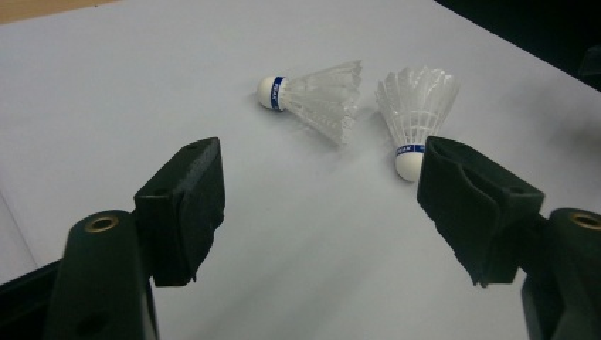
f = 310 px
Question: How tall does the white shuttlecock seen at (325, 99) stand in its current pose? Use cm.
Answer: 5.7

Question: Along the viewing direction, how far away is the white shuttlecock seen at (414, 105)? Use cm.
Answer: 22.9

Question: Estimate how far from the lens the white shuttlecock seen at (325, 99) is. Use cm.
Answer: 21.4

